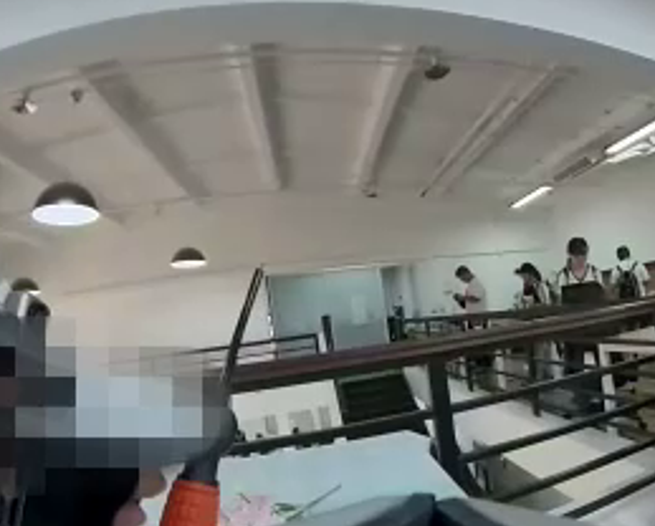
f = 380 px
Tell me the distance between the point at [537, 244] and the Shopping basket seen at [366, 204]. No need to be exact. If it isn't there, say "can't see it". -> can't see it
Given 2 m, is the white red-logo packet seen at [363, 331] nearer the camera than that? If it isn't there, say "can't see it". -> can't see it
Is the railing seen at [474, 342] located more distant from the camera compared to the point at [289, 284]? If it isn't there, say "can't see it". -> Nope.
